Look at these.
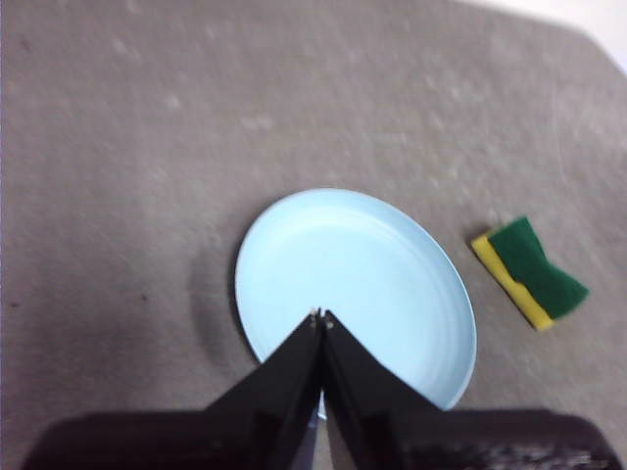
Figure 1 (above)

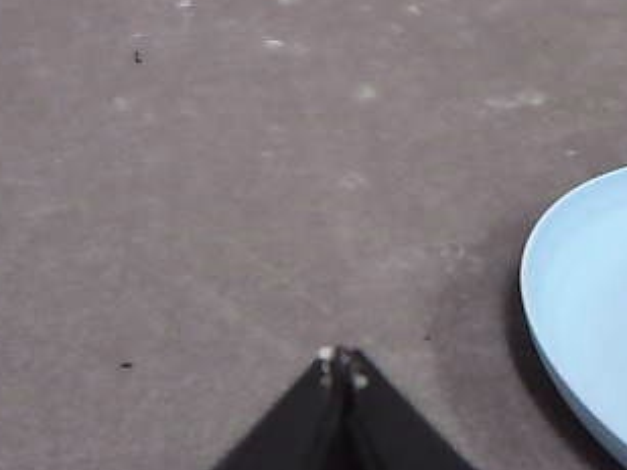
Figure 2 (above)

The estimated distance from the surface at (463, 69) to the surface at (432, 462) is 16.8 inches.
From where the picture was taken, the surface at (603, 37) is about 21.5 inches away.
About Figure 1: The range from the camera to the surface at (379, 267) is 15.5 inches.
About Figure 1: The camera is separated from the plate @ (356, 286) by 14.7 inches.
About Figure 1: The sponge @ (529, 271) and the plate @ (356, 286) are 7.3 inches apart.
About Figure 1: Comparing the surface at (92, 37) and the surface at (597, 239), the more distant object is the surface at (597, 239).
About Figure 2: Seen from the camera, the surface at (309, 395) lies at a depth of 4.5 inches.
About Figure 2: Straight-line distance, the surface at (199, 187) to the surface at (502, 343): 5.9 inches.
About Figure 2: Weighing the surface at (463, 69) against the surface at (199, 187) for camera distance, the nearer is the surface at (199, 187).
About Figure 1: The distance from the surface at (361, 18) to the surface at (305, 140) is 12.2 inches.
